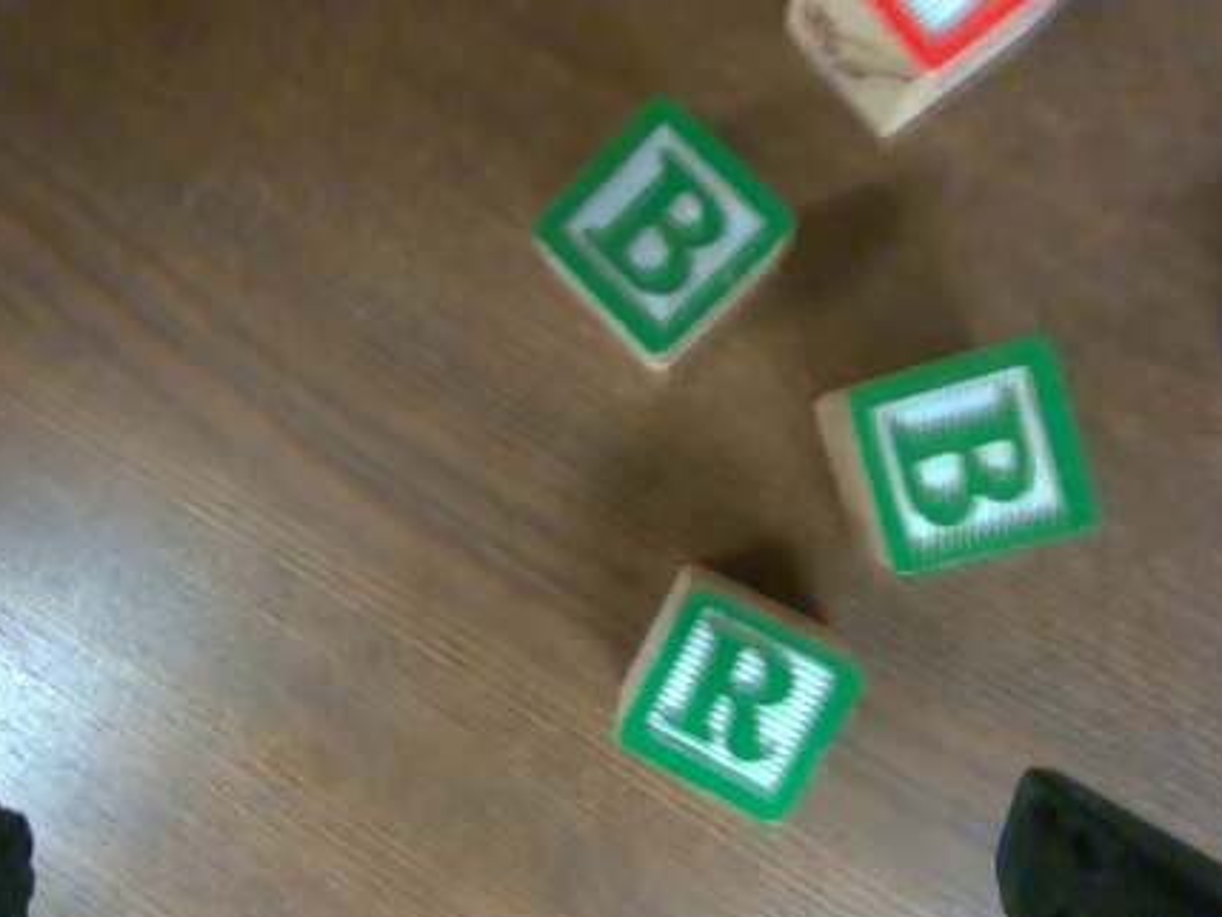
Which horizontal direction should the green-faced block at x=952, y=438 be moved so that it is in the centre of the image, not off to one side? Left
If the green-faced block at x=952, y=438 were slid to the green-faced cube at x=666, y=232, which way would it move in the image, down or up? Up
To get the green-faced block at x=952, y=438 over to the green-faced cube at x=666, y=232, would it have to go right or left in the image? Left
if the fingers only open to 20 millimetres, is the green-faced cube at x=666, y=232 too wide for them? Yes
